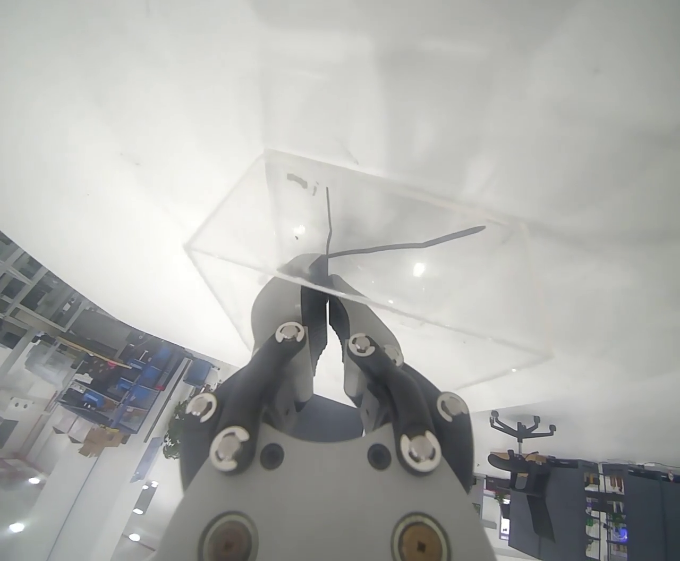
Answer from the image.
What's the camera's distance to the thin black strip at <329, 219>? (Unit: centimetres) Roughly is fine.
10

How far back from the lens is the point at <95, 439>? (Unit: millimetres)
3690

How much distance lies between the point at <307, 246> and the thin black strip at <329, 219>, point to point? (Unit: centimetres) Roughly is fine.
2

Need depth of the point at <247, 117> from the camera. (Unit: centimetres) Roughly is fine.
8

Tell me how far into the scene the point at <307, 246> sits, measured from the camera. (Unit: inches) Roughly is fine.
5

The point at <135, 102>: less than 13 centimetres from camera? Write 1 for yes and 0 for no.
1

